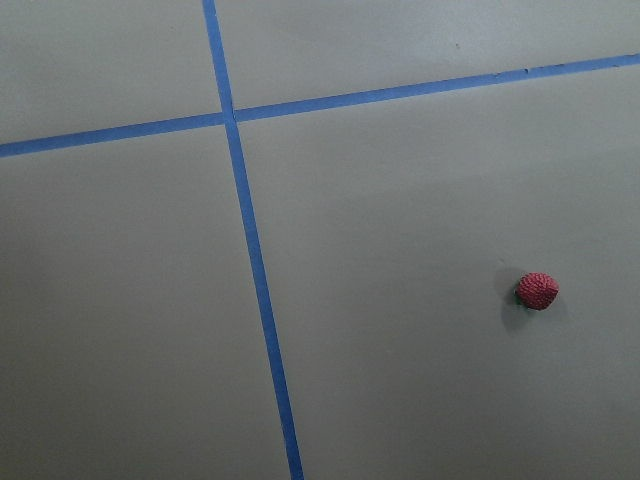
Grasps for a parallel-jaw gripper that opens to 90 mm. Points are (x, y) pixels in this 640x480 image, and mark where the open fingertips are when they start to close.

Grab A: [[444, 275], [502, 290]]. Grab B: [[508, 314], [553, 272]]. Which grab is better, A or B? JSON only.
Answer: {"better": "B", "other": "misses"}

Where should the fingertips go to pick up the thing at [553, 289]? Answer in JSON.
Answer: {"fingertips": [[526, 320], [530, 261]]}

